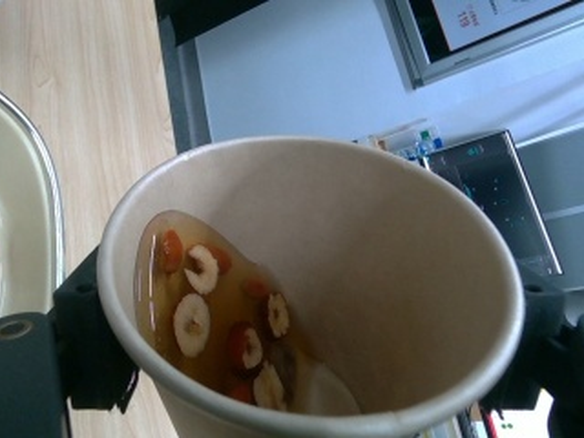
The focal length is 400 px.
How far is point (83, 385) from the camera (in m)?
0.073
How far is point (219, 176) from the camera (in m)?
0.101
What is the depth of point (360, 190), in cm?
10.5
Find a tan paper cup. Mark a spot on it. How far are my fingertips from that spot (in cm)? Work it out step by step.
Where the fingertips would meet: pixel (285, 242), depth ~ 11.2 cm
Tan paper cup: pixel (382, 250), depth ~ 10.5 cm
Forward = object depth - fingertip depth = 10.5 - 11.2 = -0.7 cm
Right of the fingertips ~ 2.5 cm
Down from the fingertips ~ 0.2 cm
Total distance = sqrt(forward**2 + right**2 + down**2) = sqrt((-0.7)**2 + 2.5**2 + 0.2**2) = 2.6 cm
